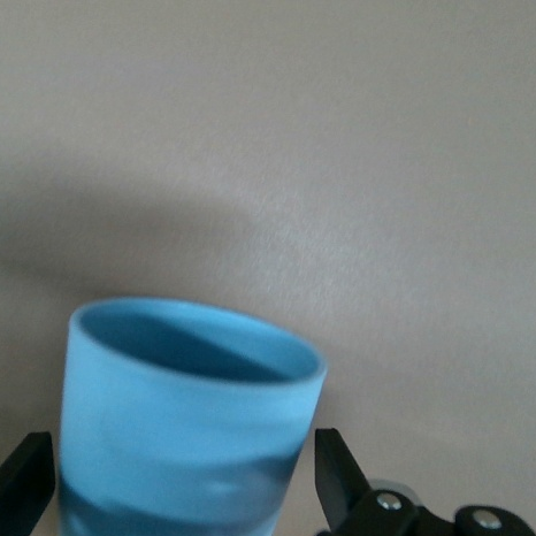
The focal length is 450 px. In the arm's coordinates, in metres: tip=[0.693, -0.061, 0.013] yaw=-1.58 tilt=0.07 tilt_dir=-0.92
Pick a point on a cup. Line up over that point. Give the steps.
Cup: at (190, 397)
Going straight down, the gripper lands at: (185, 439)
Offset right in the image ≈ 0.002 m
Offset up in the image ≈ 0.036 m
Image right, in the arm's axes = (cos(yaw), sin(yaw)) = (cos(-1.58), sin(-1.58)) = (-0.009, -1.000)
Image up, in the arm's axes = (-sin(yaw), cos(yaw)) = (1.000, -0.009)
Move = offset right × image right + offset up × image up = 0.002 × (-0.009, -1.000) + 0.036 × (1.000, -0.009) = (0.036, -0.002) m
Target = tip + move = (0.693, -0.061) + (0.036, -0.002) = (0.729, -0.063) m
Distance to move = √(0.036² + (-0.002)²) = 0.036 m
Already lined up (within 0.02 m)? 0.036 ≥ 0.02, so no
